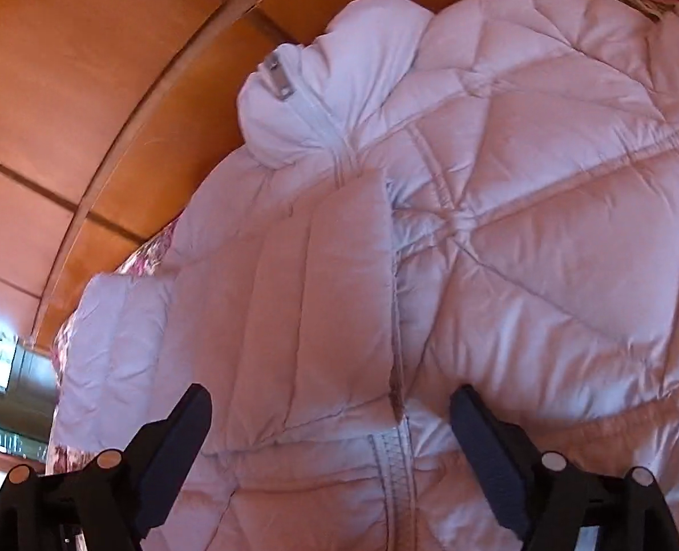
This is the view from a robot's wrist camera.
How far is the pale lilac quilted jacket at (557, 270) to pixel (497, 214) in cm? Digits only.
3.4

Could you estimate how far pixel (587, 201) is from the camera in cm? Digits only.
10.2

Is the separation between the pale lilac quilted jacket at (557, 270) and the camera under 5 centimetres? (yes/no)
no

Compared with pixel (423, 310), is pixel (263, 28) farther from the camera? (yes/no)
yes

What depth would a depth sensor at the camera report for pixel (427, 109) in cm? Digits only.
17.2

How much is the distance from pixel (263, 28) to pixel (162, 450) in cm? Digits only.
39.1

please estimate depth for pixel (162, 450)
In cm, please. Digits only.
7.4

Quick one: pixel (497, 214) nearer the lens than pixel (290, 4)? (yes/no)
yes

